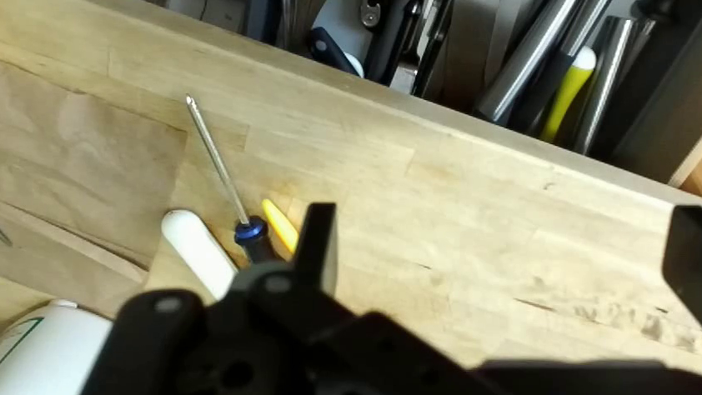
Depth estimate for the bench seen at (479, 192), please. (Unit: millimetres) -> 397
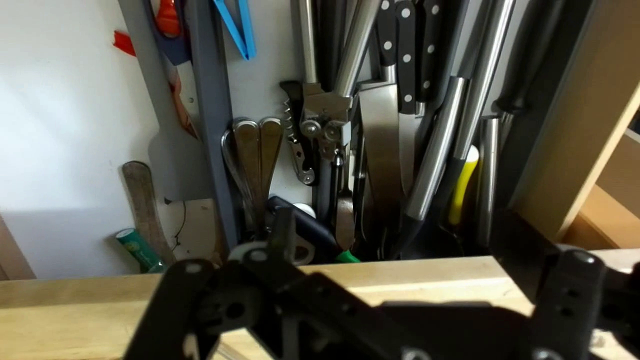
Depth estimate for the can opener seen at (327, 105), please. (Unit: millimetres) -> 338
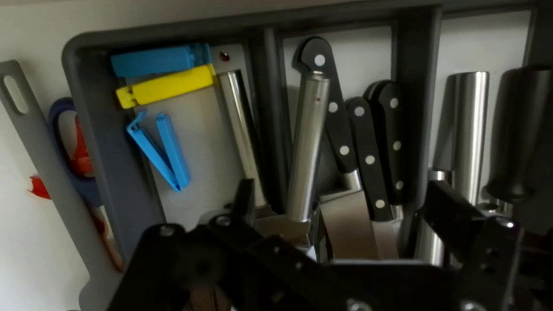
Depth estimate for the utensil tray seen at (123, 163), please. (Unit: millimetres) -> 211
